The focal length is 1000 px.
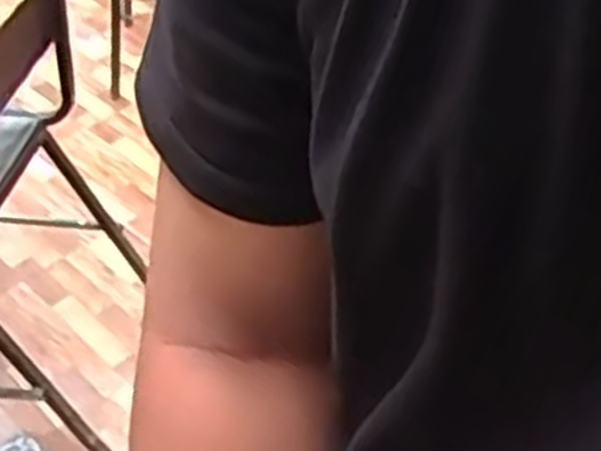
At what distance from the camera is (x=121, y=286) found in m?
1.976

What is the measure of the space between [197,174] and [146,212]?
5.870 ft

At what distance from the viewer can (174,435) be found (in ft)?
1.280

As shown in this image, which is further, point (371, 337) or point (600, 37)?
point (371, 337)

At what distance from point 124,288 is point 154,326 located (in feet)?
5.223

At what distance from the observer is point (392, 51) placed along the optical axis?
0.233 metres

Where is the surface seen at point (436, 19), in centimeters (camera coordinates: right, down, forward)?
(3.1, -4.6, 22.2)

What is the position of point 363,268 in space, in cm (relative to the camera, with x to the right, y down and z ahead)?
(1.7, 1.1, 26.8)

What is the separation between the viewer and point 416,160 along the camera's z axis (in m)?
0.236

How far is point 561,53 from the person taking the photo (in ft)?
0.665

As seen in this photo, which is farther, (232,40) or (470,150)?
(232,40)

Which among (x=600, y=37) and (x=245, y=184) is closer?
(x=600, y=37)

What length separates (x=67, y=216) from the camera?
213.3 cm

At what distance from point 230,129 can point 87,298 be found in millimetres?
1666

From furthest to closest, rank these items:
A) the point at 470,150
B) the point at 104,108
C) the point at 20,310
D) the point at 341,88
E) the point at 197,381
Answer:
the point at 104,108, the point at 20,310, the point at 197,381, the point at 341,88, the point at 470,150

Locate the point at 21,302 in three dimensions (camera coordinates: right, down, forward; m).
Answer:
(-0.544, 0.150, 1.958)

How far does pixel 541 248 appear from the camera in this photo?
220 millimetres

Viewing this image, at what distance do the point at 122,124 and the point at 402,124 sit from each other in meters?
2.289

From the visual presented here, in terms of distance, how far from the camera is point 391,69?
23.4 centimetres

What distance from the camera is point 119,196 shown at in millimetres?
2214

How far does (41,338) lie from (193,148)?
1626mm

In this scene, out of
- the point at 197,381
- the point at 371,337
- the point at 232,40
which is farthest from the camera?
the point at 197,381

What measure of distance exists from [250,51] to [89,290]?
169.8cm
